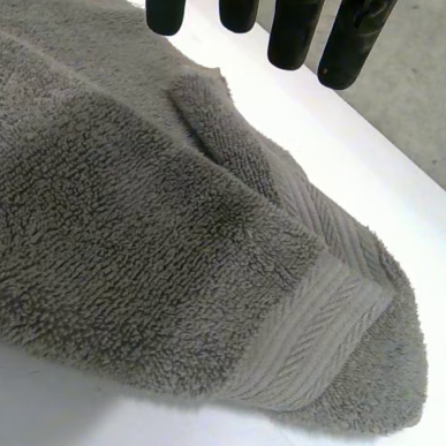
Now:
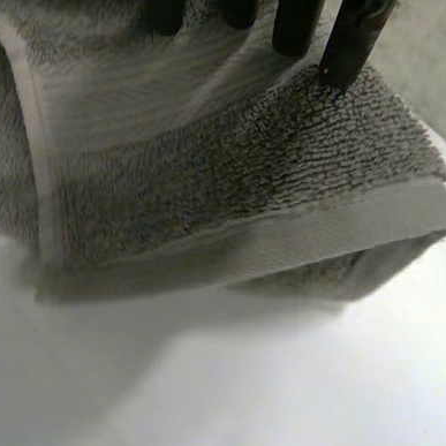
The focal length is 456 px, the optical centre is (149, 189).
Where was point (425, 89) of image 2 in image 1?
[386, 108]
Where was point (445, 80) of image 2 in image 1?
[402, 100]
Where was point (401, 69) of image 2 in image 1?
[365, 90]
